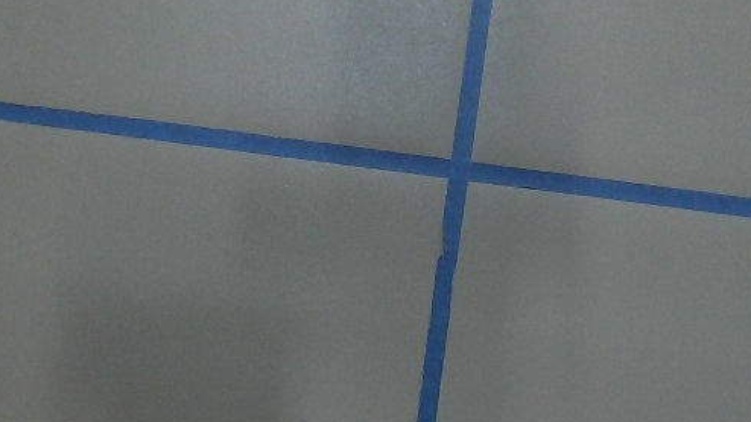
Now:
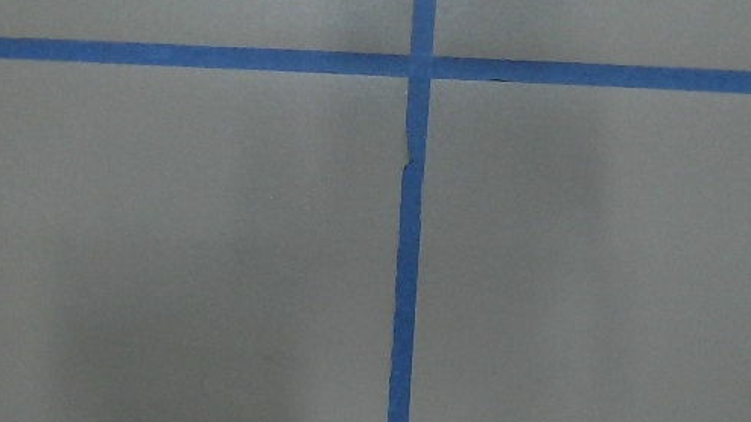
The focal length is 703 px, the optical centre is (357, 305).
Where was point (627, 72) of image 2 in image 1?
[640, 189]
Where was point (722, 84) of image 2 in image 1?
[723, 206]
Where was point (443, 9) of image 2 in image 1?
[483, 122]
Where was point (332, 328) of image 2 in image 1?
[363, 397]
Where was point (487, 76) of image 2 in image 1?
[518, 183]
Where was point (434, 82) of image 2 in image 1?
[470, 185]
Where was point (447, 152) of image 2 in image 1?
[478, 247]
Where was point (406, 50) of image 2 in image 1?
[448, 155]
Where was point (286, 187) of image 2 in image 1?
[331, 266]
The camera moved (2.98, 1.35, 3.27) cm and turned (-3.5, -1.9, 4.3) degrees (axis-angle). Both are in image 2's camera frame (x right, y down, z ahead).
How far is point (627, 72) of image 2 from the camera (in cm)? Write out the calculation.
Same point in image 1: (640, 189)
Lens distortion: small
With the camera's turn undone = (640, 189) rotated by (3.5, 1.9, -4.3) degrees = (660, 120)
Parallax in y = 120 - 72 = 48 px
Pixels from centre = 120 - 305 = -185 px
Depth = (focal length * move down - pixels from centre * move ahead) / parallax = (703 * 1.35 - (-185) * 3.27) / 48 = (949.05 - (-604.95)) / 48 = 1554 / 48 = 32.4 cm
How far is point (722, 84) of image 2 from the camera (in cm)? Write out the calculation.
Same point in image 1: (723, 206)
Lens distortion: small
With the camera's turn undone = (723, 206) rotated by (3.5, 1.9, -4.3) degrees = (747, 131)
Parallax in y = 131 - 84 = 47 px
Pixels from centre = 131 - 305 = -174 px
Depth = (focal length * move down - pixels from centre * move ahead) / parallax = (703 * 1.35 - (-174) * 3.27) / 47 = (949.05 - (-568.98)) / 47 = 1518.03 / 47 = 32.3 cm
